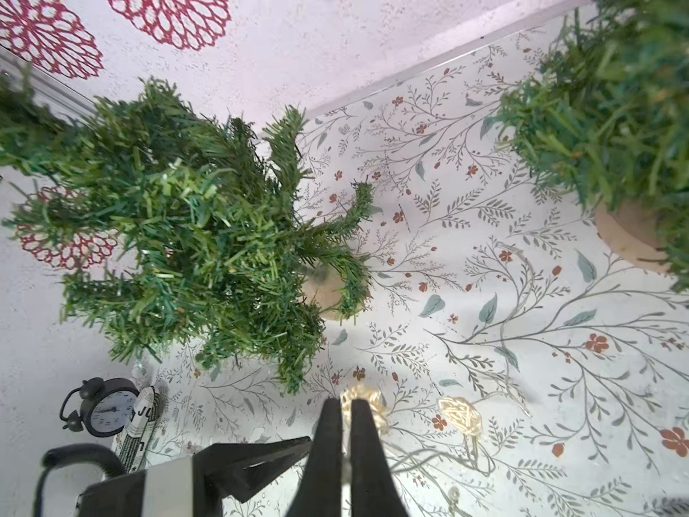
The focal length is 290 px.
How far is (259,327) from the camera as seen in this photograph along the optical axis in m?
0.221

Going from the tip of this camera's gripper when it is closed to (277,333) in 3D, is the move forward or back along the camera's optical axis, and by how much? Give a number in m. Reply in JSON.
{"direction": "forward", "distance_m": 0.133}

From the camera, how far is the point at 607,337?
0.854 ft

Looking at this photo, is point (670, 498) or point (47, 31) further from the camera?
point (47, 31)

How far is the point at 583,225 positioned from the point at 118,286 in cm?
40.9

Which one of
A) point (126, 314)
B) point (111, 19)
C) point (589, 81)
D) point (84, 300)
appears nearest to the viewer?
point (589, 81)

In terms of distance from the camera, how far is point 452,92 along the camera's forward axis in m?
0.419

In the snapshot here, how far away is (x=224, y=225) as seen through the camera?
0.192 m

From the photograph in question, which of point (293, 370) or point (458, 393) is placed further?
point (458, 393)

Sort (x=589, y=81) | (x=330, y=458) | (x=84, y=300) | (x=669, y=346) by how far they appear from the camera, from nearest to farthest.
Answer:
(x=330, y=458)
(x=589, y=81)
(x=84, y=300)
(x=669, y=346)

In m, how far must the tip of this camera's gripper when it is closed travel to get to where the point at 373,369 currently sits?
0.283

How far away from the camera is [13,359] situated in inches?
21.47

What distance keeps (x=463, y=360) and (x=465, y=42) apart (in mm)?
452

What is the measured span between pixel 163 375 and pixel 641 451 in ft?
2.284

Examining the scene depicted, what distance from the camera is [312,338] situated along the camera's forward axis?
24.6cm

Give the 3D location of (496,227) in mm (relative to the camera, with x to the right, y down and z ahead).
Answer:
(178, -34, 336)

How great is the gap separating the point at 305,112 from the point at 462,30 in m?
0.311

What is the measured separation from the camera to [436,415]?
315 mm

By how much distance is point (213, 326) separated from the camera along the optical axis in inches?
8.05

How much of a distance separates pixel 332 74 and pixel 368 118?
0.412 ft

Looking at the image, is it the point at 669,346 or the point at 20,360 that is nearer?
the point at 669,346

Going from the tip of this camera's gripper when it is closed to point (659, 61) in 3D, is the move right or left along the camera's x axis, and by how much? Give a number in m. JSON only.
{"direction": "right", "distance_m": 0.101}

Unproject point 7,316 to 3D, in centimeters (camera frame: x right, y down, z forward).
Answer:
(-62.7, 10.1, 54.3)

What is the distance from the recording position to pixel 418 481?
307 mm

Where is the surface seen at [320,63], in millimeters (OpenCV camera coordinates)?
(-43, -330, 520)

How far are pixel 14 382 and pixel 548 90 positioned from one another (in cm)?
88.1

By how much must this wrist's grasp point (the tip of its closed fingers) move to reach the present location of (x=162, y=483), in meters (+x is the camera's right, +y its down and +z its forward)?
(-0.092, 0.056, 0.051)
